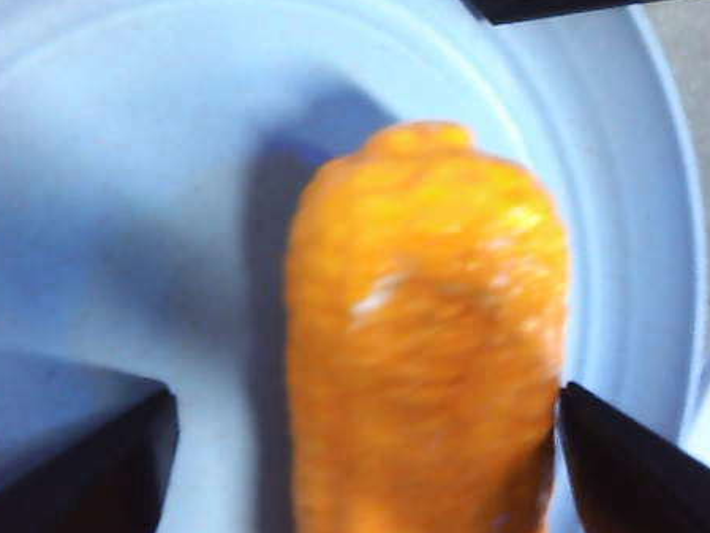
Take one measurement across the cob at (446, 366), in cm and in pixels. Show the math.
Physical size: about 4.6 cm
Edges: (287, 366), (562, 366)
Size in the image = 562 - 287 = 275 px
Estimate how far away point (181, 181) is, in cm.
13.2
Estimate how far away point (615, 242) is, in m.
0.19
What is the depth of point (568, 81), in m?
0.18
